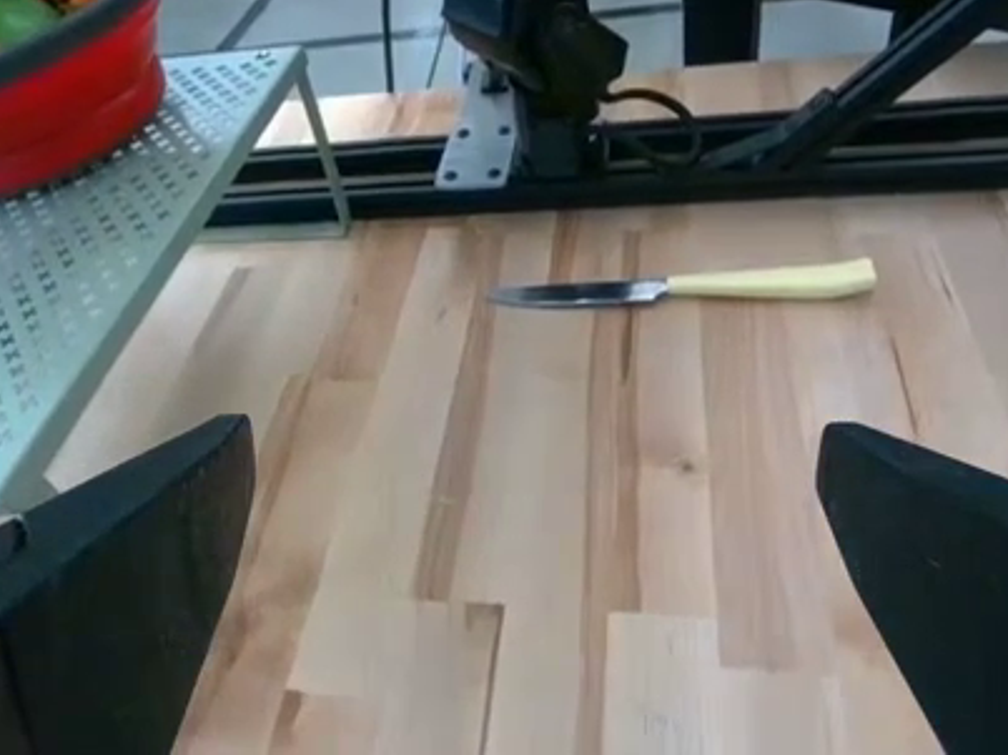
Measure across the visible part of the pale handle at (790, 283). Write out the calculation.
Actual span: about 10.3 cm
Endpoints: (676, 294), (873, 276)
Span in pixels = sqrt((873 - 676)^2 + (294 - 276)^2) = 198 px
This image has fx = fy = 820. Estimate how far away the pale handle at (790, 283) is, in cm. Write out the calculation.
Distance from the camera = focal length * actual span / span in pixels = 820 * 10.3 / 198 = 42.7 cm
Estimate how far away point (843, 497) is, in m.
0.10
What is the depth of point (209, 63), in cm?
47.8
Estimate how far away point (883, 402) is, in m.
0.39
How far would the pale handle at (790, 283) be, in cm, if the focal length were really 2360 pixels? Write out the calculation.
Distance from the camera = focal length * actual span / span in pixels = 2360 * 10.3 / 198 = 122.8 cm
